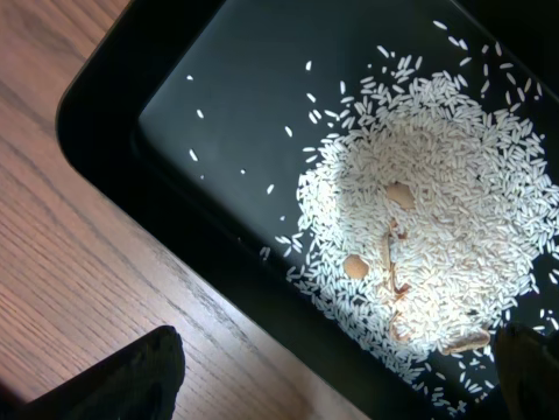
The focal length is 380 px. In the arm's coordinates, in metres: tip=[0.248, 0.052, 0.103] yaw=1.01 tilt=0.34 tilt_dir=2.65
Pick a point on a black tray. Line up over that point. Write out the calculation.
Black tray: pixel (202, 205)
Going straight down, the gripper lands at: (339, 249)
Error right in the image ≈ -0.075 m
Error up in the image ≈ 0.022 m
Image right, in the arm's axes = (cos(yaw), sin(yaw)) = (cos(1.01), sin(1.01)) = (0.532, 0.847)
Image up, in the arm's axes = (-sin(yaw), cos(yaw)) = (-0.847, 0.532)
Move = error right * image right + error up * image up = -0.075 * (0.532, 0.847) + 0.022 * (-0.847, 0.532) = (-0.059, -0.052) m
New position = tip + move = (0.248, 0.052) + (-0.059, -0.052) = (0.189, 0.000) m
Length of the move = sqrt((-0.059)^2 + (-0.052)^2) = 0.079 m
Lined up before moving (within 0.02 m)? 0.079 >= 0.02, so no
